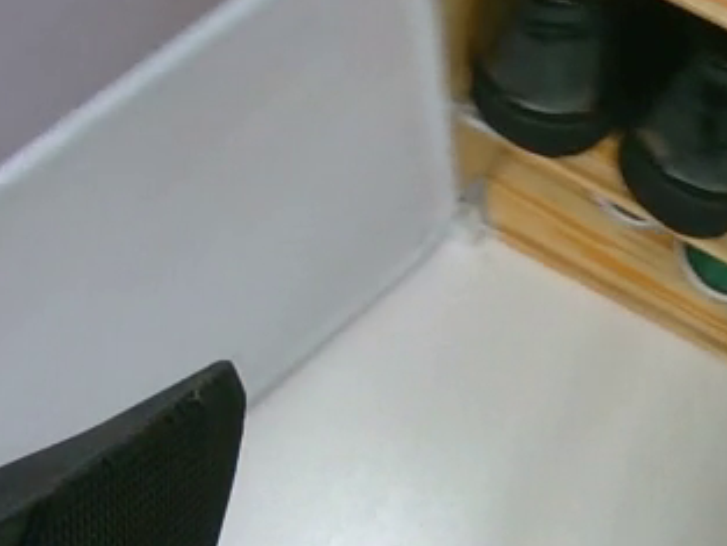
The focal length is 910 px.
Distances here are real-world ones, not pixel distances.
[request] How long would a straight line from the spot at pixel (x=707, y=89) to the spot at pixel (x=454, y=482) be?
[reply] 11.3 in
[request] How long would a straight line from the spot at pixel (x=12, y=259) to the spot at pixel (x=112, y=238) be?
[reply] 1.3 in
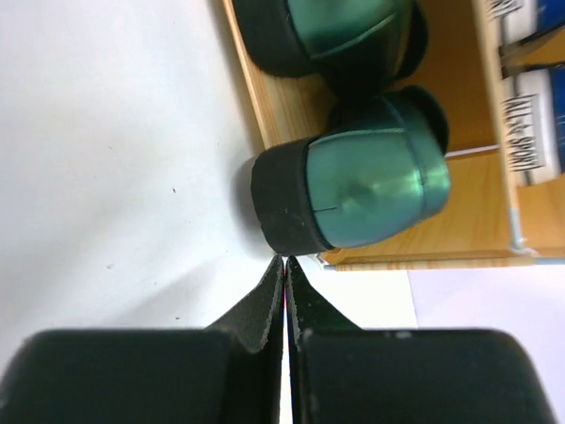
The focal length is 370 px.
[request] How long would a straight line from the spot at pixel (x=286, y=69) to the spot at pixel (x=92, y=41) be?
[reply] 5.0 in
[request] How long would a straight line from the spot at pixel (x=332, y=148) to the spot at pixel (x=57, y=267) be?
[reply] 5.8 in
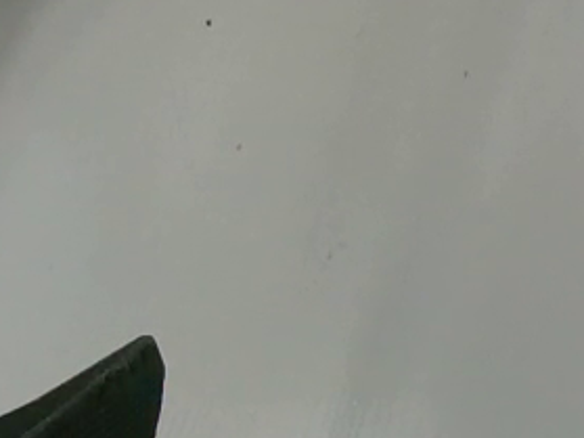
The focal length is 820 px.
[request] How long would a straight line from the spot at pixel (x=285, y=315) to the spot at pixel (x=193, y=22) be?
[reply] 7.5 in
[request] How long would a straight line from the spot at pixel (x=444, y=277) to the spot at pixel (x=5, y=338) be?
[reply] 8.7 in
